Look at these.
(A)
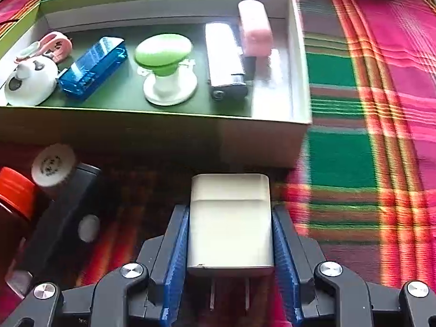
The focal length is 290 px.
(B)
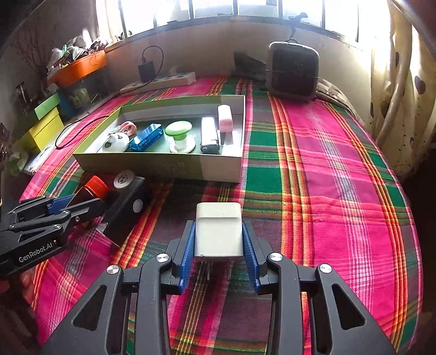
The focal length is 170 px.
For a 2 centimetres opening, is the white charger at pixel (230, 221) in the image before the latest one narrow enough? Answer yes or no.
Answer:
no
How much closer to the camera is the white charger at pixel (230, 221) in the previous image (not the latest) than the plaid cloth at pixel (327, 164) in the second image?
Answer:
7.1 centimetres
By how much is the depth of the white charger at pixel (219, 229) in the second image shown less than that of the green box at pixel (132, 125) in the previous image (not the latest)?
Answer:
2.1 centimetres
